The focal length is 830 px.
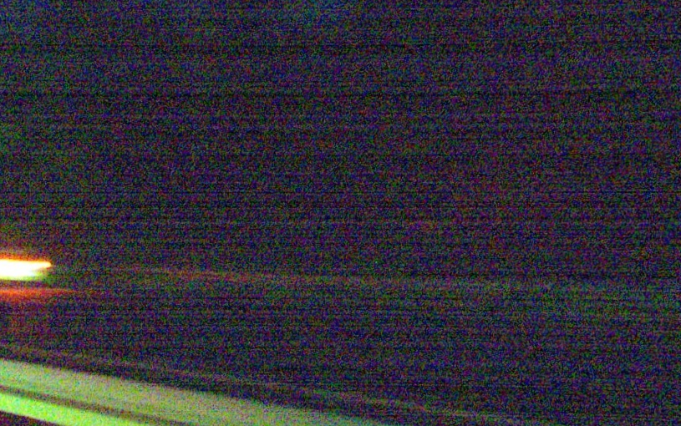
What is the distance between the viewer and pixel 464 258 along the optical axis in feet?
93.1

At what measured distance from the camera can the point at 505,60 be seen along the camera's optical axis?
27.6 meters

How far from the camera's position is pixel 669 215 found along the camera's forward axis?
25.5 m

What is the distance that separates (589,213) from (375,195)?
24.7 feet

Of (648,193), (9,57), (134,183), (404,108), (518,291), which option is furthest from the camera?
(9,57)

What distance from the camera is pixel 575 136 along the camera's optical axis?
26.2 meters

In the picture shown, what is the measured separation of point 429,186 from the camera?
2941 cm

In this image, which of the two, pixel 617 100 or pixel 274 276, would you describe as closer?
pixel 617 100

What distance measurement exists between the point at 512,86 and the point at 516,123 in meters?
1.47

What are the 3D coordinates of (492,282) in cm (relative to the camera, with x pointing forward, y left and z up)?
(2353, -411, -187)

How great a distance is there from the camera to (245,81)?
33.9 metres

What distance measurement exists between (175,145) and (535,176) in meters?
16.4

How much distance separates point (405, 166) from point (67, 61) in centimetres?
1976

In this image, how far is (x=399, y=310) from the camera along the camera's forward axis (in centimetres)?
2240

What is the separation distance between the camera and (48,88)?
40723 millimetres

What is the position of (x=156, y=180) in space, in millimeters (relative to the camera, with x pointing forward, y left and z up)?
(37568, 8467, 1450)

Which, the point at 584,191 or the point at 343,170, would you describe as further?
the point at 343,170

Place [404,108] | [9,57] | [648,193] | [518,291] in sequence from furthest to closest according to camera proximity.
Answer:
[9,57], [404,108], [648,193], [518,291]

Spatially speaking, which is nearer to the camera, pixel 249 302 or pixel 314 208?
pixel 249 302

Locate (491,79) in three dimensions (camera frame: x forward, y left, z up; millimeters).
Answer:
(27318, -4736, 4114)

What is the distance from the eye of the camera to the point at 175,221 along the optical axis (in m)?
36.8

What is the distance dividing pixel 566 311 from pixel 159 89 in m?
24.1

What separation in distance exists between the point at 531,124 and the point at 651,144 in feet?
11.3
